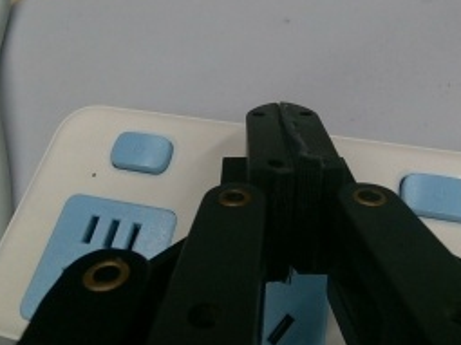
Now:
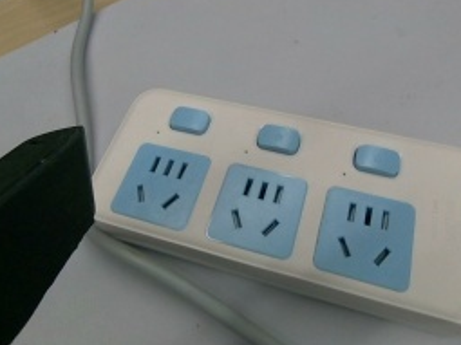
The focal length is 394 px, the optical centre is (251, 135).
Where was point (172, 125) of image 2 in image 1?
[115, 162]
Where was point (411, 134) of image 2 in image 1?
[460, 139]
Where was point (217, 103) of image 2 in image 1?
[182, 122]
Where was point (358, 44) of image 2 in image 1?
[370, 18]
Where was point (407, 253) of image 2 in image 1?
out of view
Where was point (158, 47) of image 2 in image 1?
[101, 43]
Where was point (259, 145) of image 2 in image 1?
hidden
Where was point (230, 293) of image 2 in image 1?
out of view
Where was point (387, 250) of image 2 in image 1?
out of view
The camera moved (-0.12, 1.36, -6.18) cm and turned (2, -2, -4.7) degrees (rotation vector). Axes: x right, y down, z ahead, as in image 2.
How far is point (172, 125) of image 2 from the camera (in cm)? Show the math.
Match in image 1: (115, 162)
Lens distortion: small
With the camera's turn undone = (115, 162) rotated by (-2, 2, 4.7) degrees = (128, 165)
Disparity in x = 128 − 172 = -44 px
Pixels from centre = 128 − 251 = -123 px
Depth = (focal length × move right − pixels from centre × move ahead) ÷ disparity = (394 × (-0.12) − (-123) × (-6.18)) ÷ (-44) = (-47.28 − 760.14) ÷ (-44) = -807.42 ÷ (-44) = 18.4 cm
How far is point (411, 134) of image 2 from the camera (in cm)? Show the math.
Match in image 1: (460, 139)
Lens distortion: small
With the camera's turn undone = (460, 139) rotated by (-2, 2, 4.7) degrees = (477, 171)
Disparity in x = 477 − 411 = 66 px
Pixels from centre = 477 − 251 = 226 px
Depth = (focal length × move right − pixels from centre × move ahead) ÷ disparity = (394 × (-0.12) − 226 × (-6.18)) ÷ 66 = (-47.28 − (-1396.68)) ÷ 66 = 1349.4 ÷ 66 = 20.4 cm
